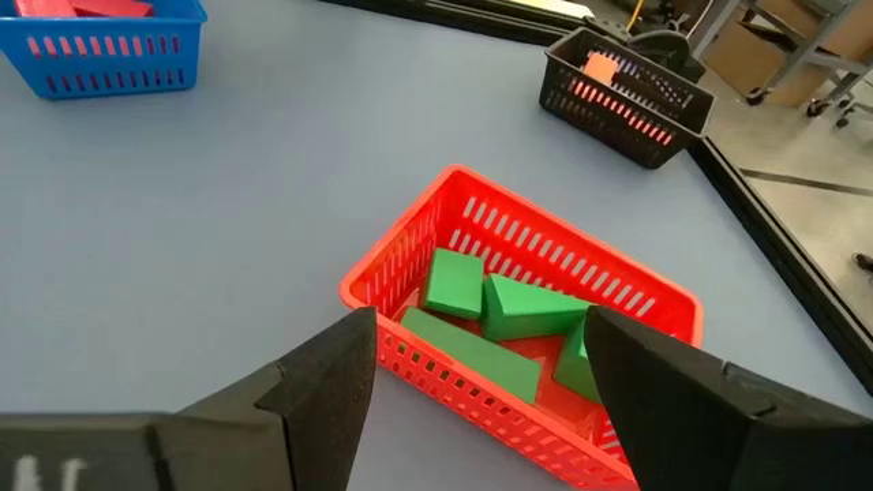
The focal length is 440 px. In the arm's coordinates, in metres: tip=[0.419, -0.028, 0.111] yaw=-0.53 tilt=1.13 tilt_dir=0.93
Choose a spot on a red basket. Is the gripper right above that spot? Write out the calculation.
Red basket: at (468, 217)
Spot straight below the gripper: (399, 467)
Offset right in the picture ≈ 0.026 m
Offset up in the picture ≈ 0.128 m
Picture right, in the arm's axes = (cos(yaw), sin(yaw)) = (cos(-0.53), sin(-0.53)) = (0.863, -0.506)
Picture up, in the arm's axes = (-sin(yaw), cos(yaw)) = (0.506, 0.863)
Move = offset right × picture right + offset up × picture up = 0.026 × (0.863, -0.506) + 0.128 × (0.506, 0.863) = (0.087, 0.097) m
New position = tip + move = (0.419, -0.028) + (0.087, 0.097) = (0.506, 0.069) m
Length of the move = √(0.087² + 0.097²) = 0.130 m
Lined up (within 0.02 m)? 0.130 ≥ 0.02, so no
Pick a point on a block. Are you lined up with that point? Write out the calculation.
Block: at (505, 367)
Spot straight below the gripper: (399, 467)
Offset right in the picture ≈ 0.048 m
Offset up in the picture ≈ 0.045 m
Picture right, in the arm's axes = (cos(yaw), sin(yaw)) = (cos(-0.53), sin(-0.53)) = (0.863, -0.506)
Picture up, in the arm's axes = (-sin(yaw), cos(yaw)) = (0.506, 0.863)
Move = offset right × picture right + offset up × picture up = 0.048 × (0.863, -0.506) + 0.045 × (0.506, 0.863) = (0.064, 0.015) m
New position = tip + move = (0.419, -0.028) + (0.064, 0.015) = (0.483, -0.013) m
Length of the move = √(0.064² + 0.015²) = 0.066 m
Lined up (within 0.02 m)? 0.066 ≥ 0.02, so no
